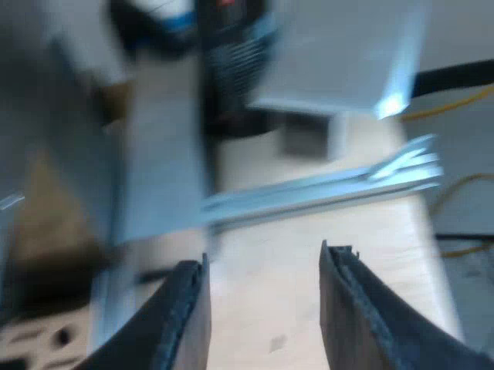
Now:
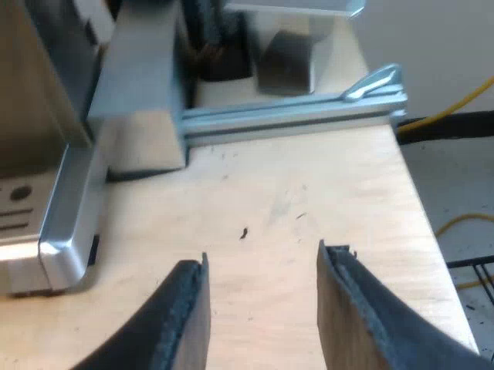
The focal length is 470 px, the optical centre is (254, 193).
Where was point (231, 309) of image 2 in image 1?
out of view
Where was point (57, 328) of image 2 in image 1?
out of view
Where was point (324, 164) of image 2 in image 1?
hidden
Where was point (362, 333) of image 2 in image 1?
on the gripper
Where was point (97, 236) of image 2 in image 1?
hidden
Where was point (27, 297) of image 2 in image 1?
out of view
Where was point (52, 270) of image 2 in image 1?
out of view
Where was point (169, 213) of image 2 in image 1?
hidden
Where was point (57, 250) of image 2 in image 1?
out of view
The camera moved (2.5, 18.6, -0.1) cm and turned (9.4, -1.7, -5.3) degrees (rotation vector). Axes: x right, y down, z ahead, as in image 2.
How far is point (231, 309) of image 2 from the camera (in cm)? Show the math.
Same point in image 1: out of view, so can't triangulate
Depth ≈ 37.1 cm
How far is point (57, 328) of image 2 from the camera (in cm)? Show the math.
Same point in image 1: out of view, so can't triangulate
Depth ≈ 37.5 cm
